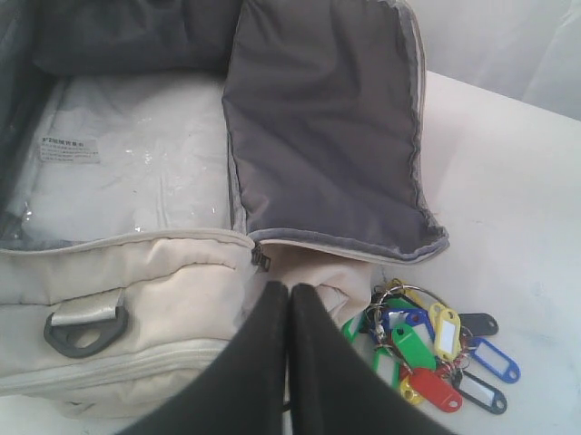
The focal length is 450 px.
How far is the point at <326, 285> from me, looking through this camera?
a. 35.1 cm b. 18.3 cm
a
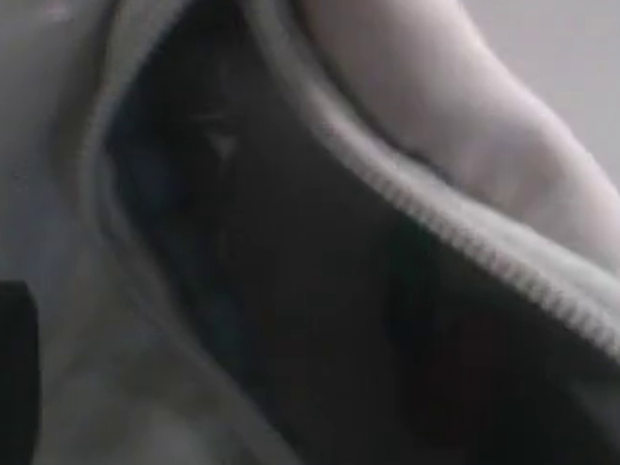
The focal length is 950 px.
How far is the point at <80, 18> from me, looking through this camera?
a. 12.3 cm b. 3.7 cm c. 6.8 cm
a
